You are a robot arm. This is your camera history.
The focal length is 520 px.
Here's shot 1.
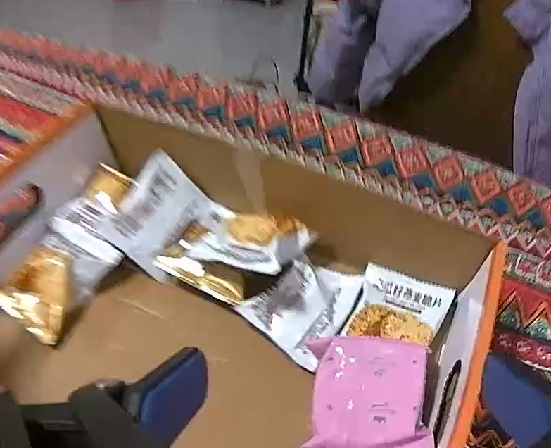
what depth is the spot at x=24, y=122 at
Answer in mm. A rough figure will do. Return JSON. {"value_mm": 487}
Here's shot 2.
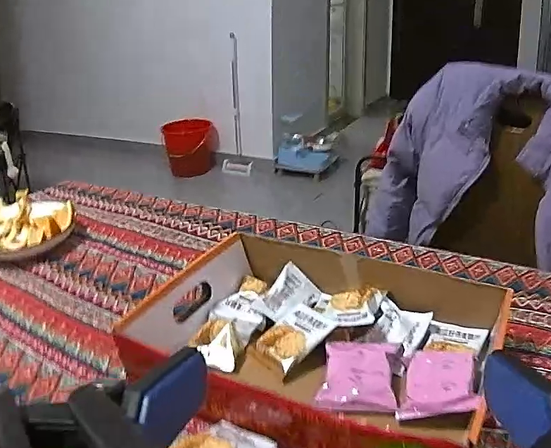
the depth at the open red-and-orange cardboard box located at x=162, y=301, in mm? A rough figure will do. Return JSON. {"value_mm": 519}
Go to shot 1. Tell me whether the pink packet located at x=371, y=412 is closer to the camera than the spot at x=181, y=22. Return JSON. {"value": true}
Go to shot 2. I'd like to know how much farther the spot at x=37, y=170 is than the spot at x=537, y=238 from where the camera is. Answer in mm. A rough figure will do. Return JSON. {"value_mm": 2322}
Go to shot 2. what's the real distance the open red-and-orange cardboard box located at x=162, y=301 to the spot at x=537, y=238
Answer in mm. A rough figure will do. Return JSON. {"value_mm": 917}
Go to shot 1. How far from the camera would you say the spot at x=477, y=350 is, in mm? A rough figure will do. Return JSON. {"value_mm": 247}
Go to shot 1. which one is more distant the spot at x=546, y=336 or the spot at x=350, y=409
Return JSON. {"value": "spot at x=546, y=336"}
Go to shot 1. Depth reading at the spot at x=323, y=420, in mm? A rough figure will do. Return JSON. {"value_mm": 266}
